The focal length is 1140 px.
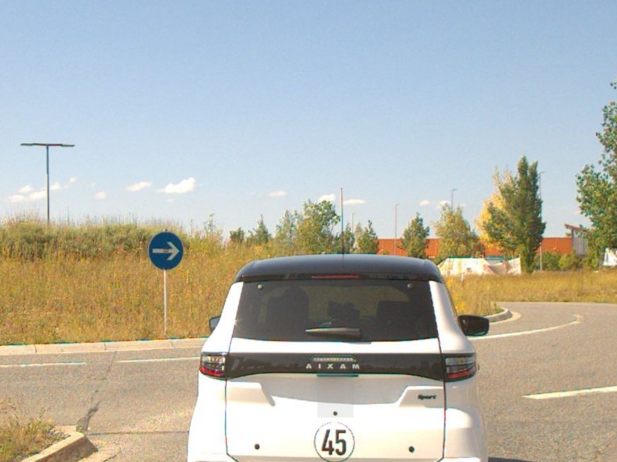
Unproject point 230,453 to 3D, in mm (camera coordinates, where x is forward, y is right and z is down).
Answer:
(5429, -372, 1014)

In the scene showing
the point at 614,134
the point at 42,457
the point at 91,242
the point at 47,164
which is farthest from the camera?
the point at 614,134

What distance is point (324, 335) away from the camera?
17.8 ft

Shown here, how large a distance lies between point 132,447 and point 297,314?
3503 millimetres

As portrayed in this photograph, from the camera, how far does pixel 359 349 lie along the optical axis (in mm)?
5441

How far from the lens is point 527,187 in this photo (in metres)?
64.3

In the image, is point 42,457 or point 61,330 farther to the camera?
point 61,330

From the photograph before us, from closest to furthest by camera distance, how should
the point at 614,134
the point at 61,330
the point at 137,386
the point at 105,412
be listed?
1. the point at 105,412
2. the point at 137,386
3. the point at 61,330
4. the point at 614,134

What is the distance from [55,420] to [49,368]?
4201mm

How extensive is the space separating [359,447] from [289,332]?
0.61 meters

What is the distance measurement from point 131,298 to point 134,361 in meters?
5.04

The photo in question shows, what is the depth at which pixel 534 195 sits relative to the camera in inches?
2537

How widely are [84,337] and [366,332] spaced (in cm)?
1191

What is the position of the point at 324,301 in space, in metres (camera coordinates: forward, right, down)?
(5.46, 0.07, 0.32)

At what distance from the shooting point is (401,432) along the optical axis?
17.7 feet

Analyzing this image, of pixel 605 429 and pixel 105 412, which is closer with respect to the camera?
pixel 605 429

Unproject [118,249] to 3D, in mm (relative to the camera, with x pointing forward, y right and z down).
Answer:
(24502, -4099, 371)

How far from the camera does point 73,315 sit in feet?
61.2

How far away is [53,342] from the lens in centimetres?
1621

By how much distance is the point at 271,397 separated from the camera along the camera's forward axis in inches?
216

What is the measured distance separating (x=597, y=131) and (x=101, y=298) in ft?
143

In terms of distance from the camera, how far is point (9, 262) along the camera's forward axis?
21396mm

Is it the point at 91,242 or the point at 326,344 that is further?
the point at 91,242
